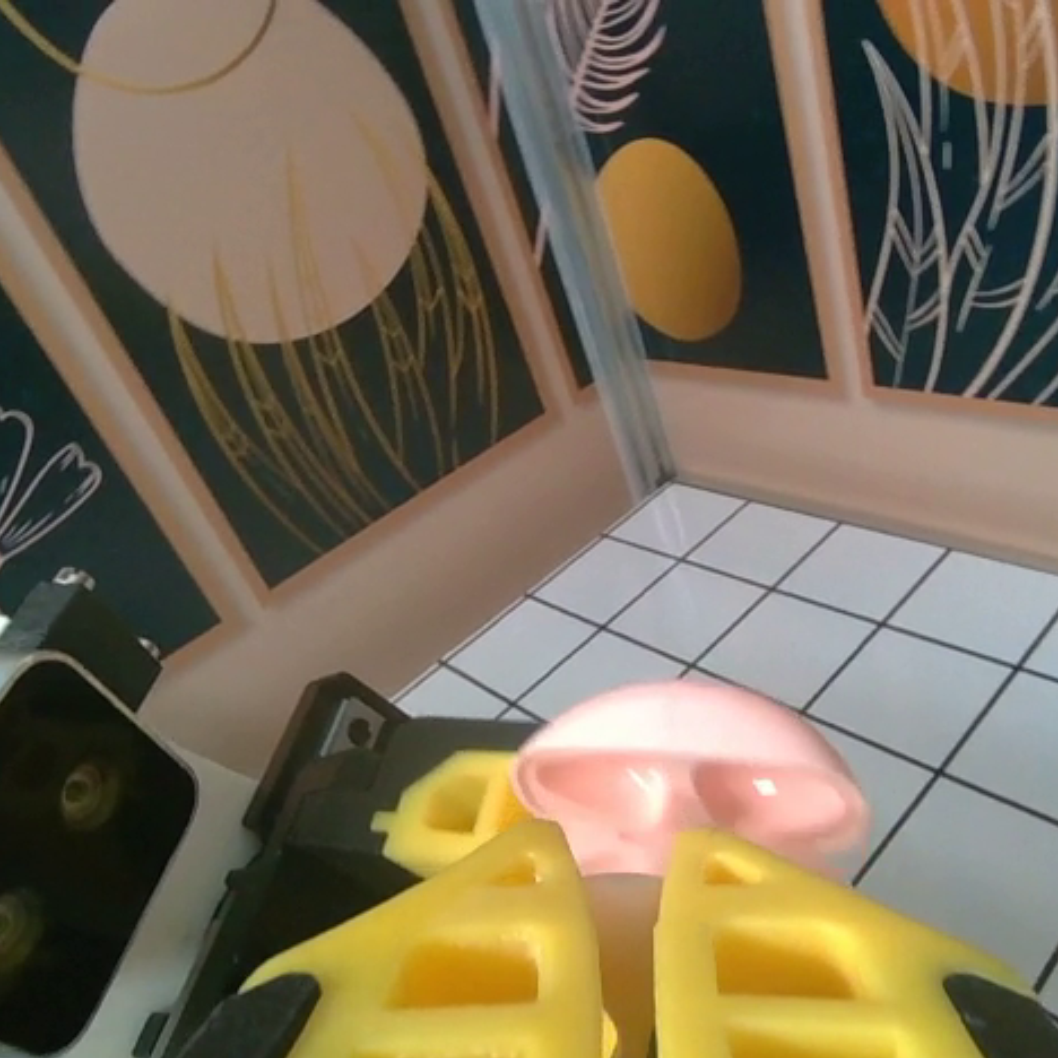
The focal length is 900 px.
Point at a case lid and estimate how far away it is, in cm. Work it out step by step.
Position in the image: (688, 781)
Opposite edges: (514, 783), (846, 769)
Size in pixels = √((846 - 514)² + (783 - 769)²) = 332 px
Physical size ≈ 4.5 cm
Depth = focal length · physical size / size in pixels = 900 · 4.5 / 332 = 12.2 cm
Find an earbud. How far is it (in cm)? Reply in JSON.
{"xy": [631, 932], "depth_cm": 8.5}
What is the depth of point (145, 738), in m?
0.128
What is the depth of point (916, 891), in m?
0.468
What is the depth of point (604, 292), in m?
0.851
